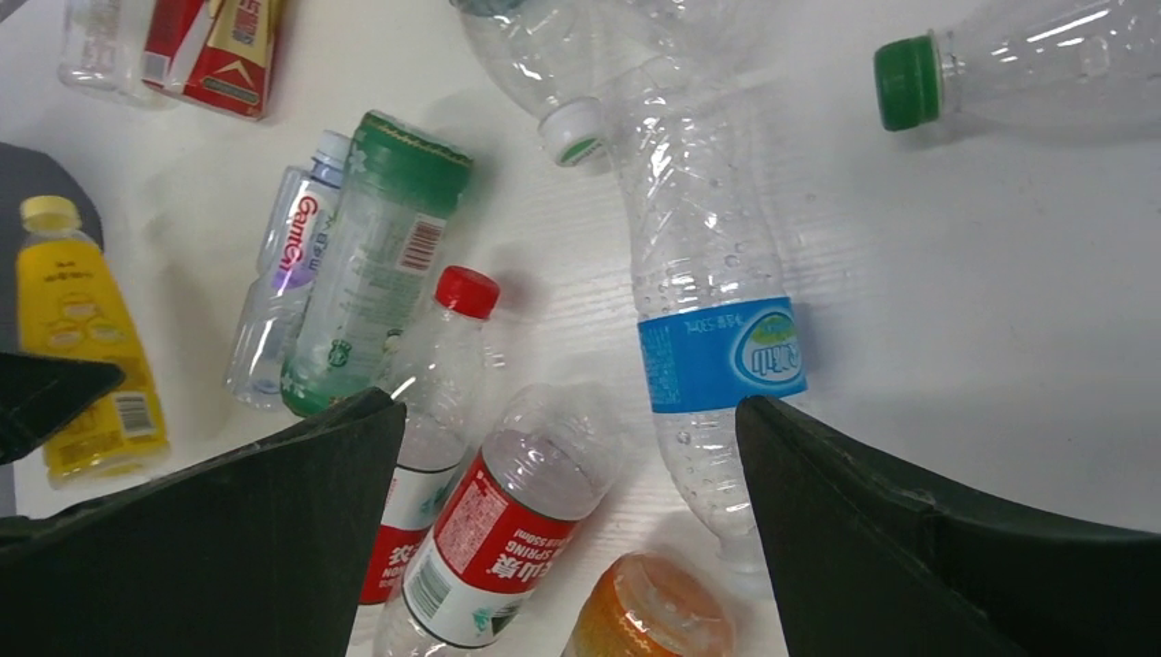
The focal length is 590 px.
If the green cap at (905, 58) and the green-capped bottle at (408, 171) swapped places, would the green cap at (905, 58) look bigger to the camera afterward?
no

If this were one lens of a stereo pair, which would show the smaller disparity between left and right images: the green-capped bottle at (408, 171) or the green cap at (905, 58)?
the green-capped bottle

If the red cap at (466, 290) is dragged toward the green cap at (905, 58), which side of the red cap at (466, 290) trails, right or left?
left

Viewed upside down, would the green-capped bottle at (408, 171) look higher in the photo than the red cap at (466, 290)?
no

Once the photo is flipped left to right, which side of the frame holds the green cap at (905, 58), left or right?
left

